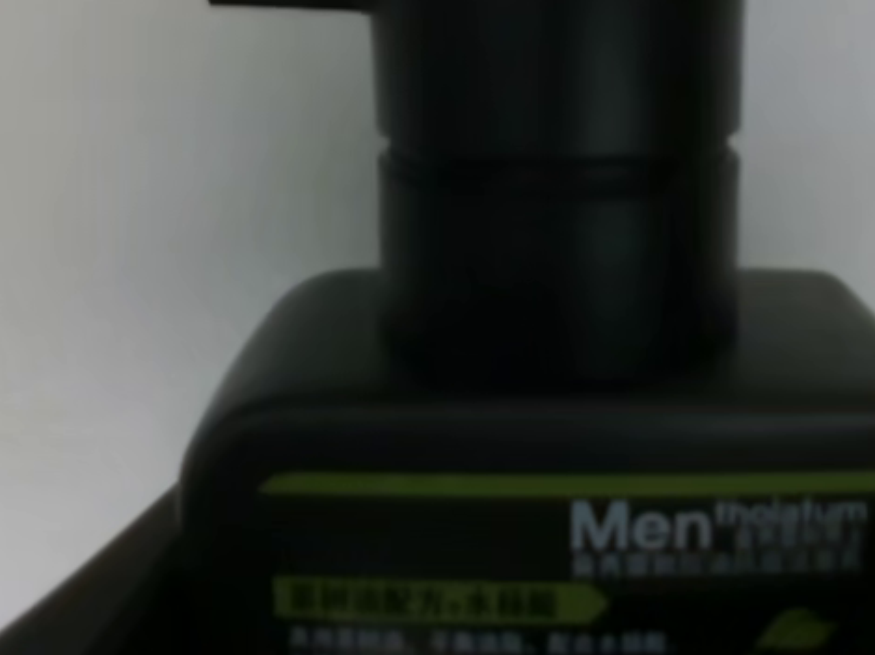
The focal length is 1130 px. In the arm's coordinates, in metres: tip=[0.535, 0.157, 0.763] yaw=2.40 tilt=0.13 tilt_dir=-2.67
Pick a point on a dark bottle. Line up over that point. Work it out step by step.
Dark bottle: at (561, 441)
Where the gripper would land: (551, 506)
Error right in the picture ≈ 0.000 m
Error up in the picture ≈ 0.021 m
Picture right, in the arm's axes = (cos(yaw), sin(yaw)) = (cos(2.40), sin(2.40)) = (-0.737, 0.675)
Picture up, in the arm's axes = (-sin(yaw), cos(yaw)) = (-0.675, -0.737)
Move = error right · picture right + error up · picture up = 0.000 · (-0.737, 0.675) + 0.021 · (-0.675, -0.737) = (-0.014, -0.015) m
New position = tip + move = (0.535, 0.157) + (-0.014, -0.015) = (0.521, 0.142) m
Length of the move = √((-0.014)² + (-0.015)²) = 0.021 m
Lined up before moving (within 0.02 m)? 0.021 ≥ 0.02, so no
